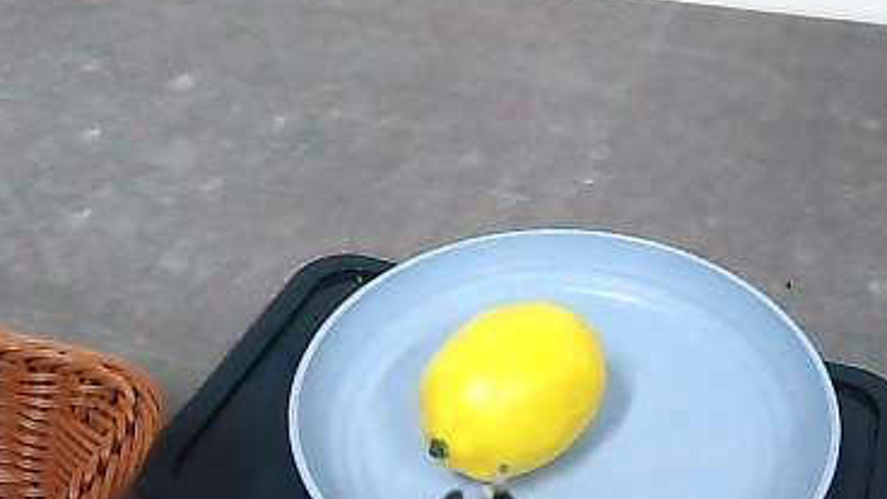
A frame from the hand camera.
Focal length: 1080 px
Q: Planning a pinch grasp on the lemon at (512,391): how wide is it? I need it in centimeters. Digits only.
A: 7.2
